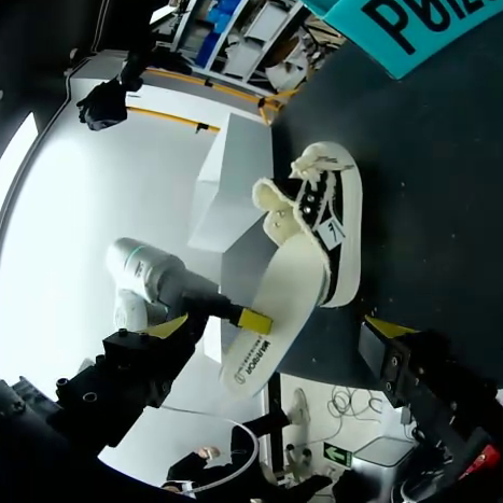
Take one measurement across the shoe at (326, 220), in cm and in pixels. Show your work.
True size ≈ 17.1 cm
Edge pixels: (292, 170), (360, 271)
Apparent size = √((360 - 292)² + (271 - 170)²) = 122 px
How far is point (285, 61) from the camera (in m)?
1.941
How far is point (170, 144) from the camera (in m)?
1.764
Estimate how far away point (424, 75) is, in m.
0.208
